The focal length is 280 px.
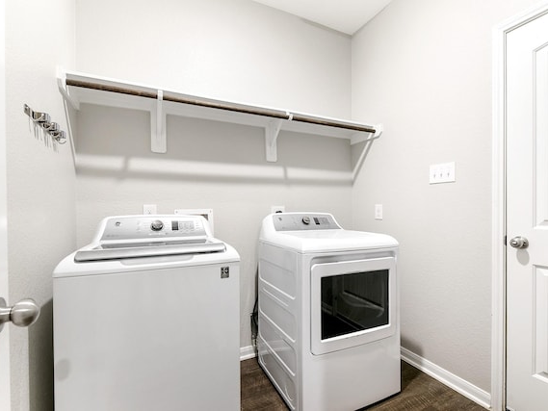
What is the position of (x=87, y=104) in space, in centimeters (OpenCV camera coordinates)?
(-109, -59, 167)

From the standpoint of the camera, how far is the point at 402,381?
1.71 meters

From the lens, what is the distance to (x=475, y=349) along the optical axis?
1.53 meters

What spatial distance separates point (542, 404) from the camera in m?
1.29

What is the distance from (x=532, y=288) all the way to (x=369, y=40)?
6.80 feet

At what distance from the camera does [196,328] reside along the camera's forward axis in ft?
3.86

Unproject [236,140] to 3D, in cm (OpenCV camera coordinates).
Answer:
(-27, -48, 204)

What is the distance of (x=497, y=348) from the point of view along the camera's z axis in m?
1.43

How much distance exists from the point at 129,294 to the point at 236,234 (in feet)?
3.27

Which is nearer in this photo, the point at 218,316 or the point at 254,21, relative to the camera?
the point at 218,316

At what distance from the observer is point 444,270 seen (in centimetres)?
170

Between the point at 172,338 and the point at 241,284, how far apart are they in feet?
3.04

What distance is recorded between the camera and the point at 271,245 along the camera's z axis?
1.72 meters

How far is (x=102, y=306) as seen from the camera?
105 cm

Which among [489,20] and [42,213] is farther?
[489,20]

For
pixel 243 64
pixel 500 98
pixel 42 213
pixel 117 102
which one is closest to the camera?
pixel 42 213

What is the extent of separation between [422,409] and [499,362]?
1.56 feet

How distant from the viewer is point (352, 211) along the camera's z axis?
2469 mm

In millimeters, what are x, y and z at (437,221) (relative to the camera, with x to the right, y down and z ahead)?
(1049, 105, 1738)

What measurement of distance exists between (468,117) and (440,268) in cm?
92

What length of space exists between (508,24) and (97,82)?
2131mm

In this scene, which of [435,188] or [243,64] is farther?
[243,64]

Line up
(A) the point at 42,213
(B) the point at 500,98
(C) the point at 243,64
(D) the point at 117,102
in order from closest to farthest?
(A) the point at 42,213 → (B) the point at 500,98 → (D) the point at 117,102 → (C) the point at 243,64
